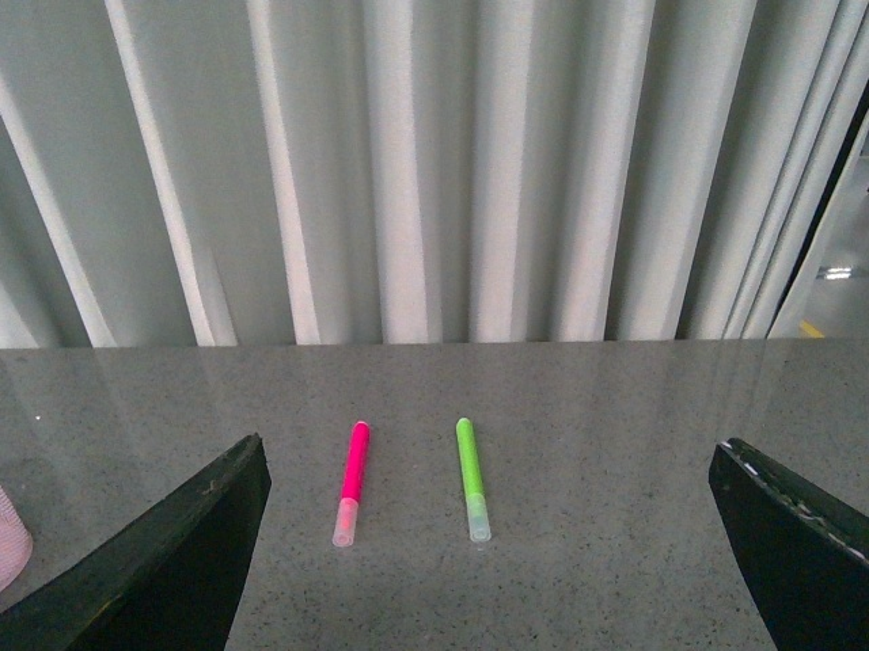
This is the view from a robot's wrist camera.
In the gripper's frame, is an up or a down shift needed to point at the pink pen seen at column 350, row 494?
Down.
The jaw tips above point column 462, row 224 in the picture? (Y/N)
N.
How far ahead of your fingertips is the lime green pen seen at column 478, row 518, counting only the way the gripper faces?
21.5 cm.
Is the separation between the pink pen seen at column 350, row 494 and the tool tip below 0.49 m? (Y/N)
Y.
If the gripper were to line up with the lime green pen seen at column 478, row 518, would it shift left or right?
Right.
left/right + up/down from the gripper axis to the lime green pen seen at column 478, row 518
Right: 2.5 cm, then down: 26.7 cm.
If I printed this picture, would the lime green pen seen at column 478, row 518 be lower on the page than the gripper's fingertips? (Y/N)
Y.
